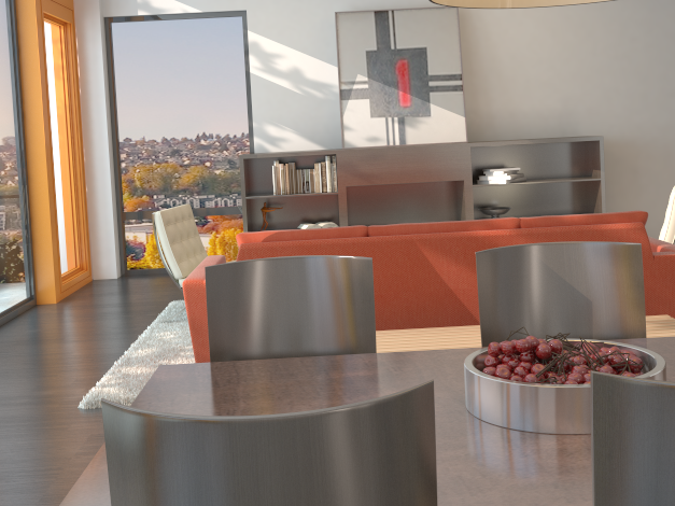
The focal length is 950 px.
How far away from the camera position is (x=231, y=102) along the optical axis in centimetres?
947

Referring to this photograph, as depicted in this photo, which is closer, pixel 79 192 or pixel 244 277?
pixel 244 277

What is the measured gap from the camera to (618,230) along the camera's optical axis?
470 cm

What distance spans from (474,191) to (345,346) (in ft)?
22.3

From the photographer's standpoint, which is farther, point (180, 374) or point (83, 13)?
point (83, 13)

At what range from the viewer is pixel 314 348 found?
2.81 m

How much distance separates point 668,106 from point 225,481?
9.05 meters

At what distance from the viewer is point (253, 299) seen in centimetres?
280

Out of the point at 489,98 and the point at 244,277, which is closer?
the point at 244,277

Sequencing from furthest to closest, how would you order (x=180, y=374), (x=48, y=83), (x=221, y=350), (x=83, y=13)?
(x=83, y=13), (x=48, y=83), (x=221, y=350), (x=180, y=374)

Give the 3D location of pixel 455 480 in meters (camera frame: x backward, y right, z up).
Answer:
(-1.69, 0.21, -0.39)

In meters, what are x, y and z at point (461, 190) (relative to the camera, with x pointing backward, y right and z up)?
(-8.86, 1.15, 0.59)

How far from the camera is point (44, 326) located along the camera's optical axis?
715 centimetres

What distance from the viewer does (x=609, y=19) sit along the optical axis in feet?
30.6

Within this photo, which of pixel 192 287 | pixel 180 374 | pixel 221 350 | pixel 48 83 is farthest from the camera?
pixel 48 83

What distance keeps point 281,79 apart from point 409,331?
17.3ft

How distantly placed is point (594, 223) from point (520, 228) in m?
0.39

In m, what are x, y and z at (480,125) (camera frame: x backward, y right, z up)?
(-9.45, 1.43, 1.27)

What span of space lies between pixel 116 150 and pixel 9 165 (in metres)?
1.90

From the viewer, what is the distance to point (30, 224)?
8.06 m

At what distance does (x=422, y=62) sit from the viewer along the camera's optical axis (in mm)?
9139

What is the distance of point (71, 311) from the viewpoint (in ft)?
25.4

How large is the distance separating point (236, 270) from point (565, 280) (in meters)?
0.97
